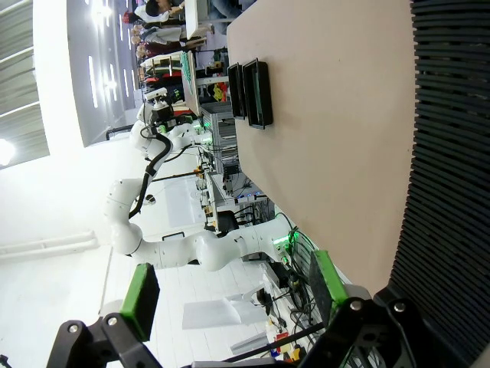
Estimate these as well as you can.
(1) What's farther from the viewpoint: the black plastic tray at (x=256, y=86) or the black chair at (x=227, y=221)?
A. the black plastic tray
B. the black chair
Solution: B
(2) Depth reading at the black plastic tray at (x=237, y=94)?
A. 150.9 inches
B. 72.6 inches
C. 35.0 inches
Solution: C
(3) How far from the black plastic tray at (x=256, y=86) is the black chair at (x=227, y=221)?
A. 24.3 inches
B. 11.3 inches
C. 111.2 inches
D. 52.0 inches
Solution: C
